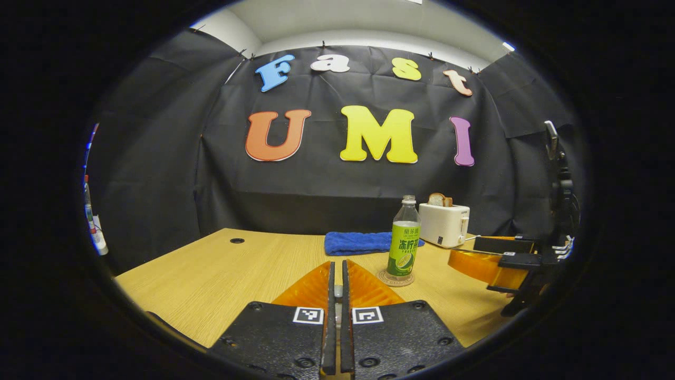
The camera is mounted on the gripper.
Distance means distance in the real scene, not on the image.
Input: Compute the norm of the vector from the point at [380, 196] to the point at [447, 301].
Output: 49.9 cm
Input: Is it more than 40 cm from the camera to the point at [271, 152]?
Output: yep
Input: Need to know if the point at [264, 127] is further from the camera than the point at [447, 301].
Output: yep
